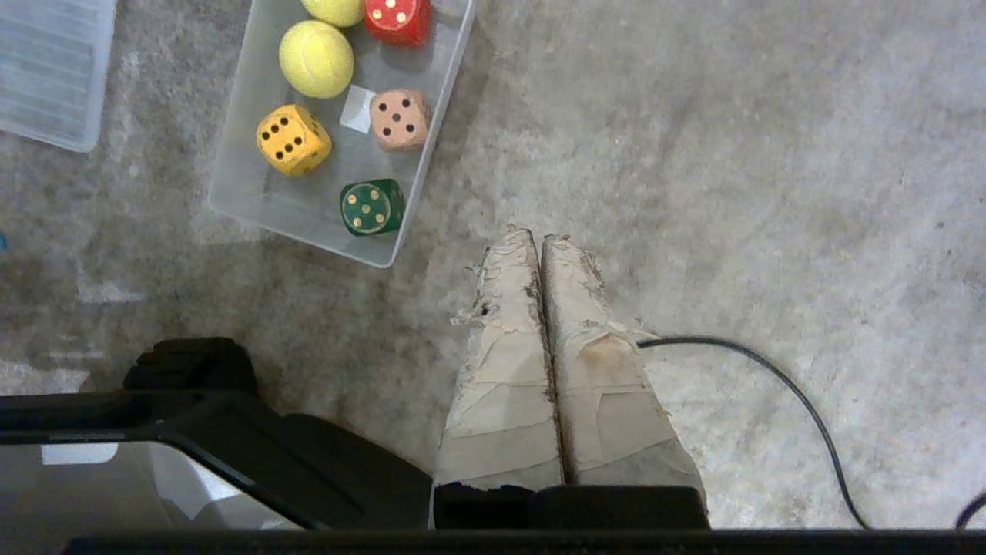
> So how far away from us is the green die located at (x=371, y=207) in this picture?
approximately 465 mm
> I'm wondering how far the tan die located at (x=400, y=119) is from the yellow die located at (x=293, y=139).
approximately 101 mm
> How wide does the green die located at (x=371, y=207) measure?
approximately 60 mm
> distance from the green die located at (x=371, y=207) to the tennis ball located at (x=316, y=57)?
approximately 140 mm
